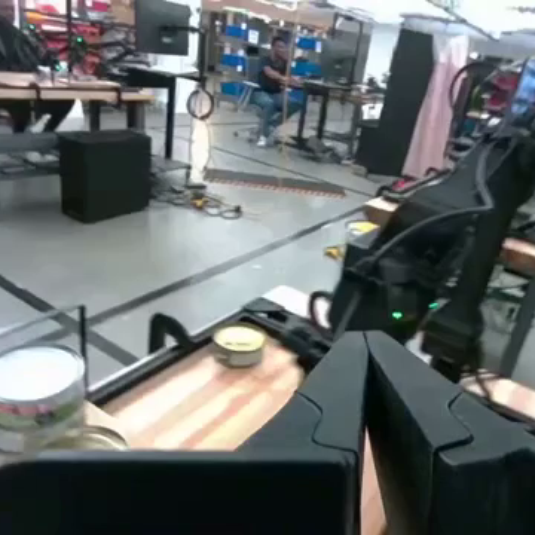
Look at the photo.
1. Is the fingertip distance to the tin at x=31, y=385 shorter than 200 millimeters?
no
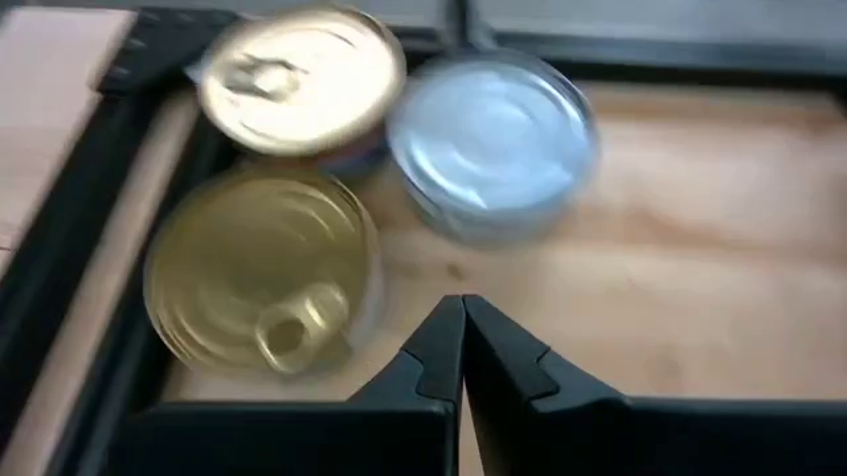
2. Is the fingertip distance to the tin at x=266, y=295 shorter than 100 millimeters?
yes
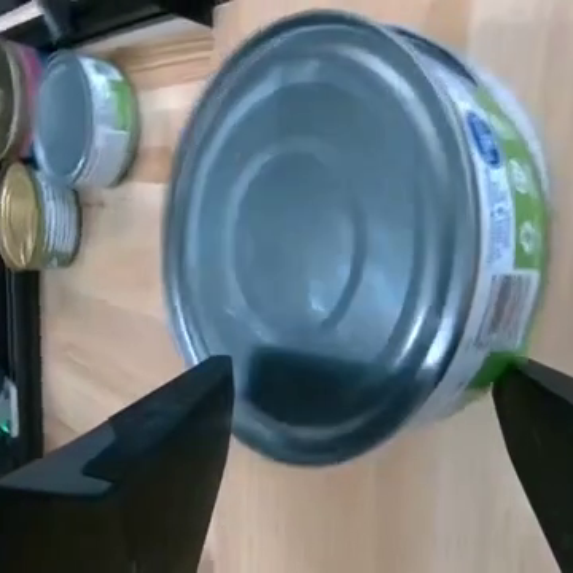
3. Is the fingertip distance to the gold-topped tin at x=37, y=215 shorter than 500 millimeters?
yes
